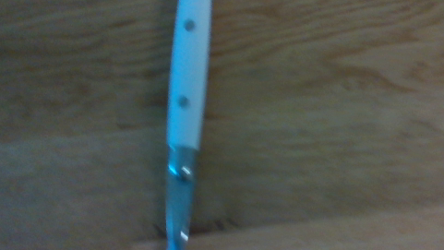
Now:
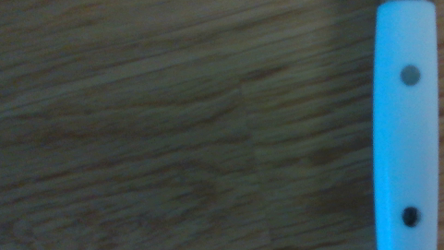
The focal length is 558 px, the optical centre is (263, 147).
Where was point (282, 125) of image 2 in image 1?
[129, 54]
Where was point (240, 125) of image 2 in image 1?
[106, 52]
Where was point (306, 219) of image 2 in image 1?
[138, 109]
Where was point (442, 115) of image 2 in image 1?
[220, 55]
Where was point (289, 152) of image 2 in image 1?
[132, 70]
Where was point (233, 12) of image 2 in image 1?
out of view
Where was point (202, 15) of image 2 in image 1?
out of view
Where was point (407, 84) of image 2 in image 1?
[186, 31]
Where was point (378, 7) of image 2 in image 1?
out of view
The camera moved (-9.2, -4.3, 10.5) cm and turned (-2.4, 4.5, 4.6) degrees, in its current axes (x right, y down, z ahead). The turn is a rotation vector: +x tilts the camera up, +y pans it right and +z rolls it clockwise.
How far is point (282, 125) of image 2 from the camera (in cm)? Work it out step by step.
Match in image 1: (129, 54)
Lens distortion: small
With the camera's turn undone = (129, 54) rotated by (2.4, -4.5, -4.6) degrees = (72, 41)
Parallax in x = 72 - 282 = -210 px
Pixels from centre = 72 - 263 = -191 px
Depth = (focal length · move right - pixels from centre · move ahead) / parallax = (558 · (-9.2) - (-191) · 10.5) / (-210) = (-5133.6 - (-2005.5)) / (-210) = -3128.1 / (-210) = 14.9 cm
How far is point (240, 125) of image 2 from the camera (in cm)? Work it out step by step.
Match in image 1: (106, 52)
Lens distortion: small
With the camera's turn undone = (106, 52) rotated by (2.4, -4.5, -4.6) degrees = (48, 40)
Parallax in x = 48 - 240 = -192 px
Pixels from centre = 48 - 263 = -215 px
Depth = (focal length · move right - pixels from centre · move ahead) / parallax = (558 · (-9.2) - (-215) · 10.5) / (-192) = (-5133.6 - (-2257.5)) / (-192) = -2876.1 / (-192) = 15.0 cm
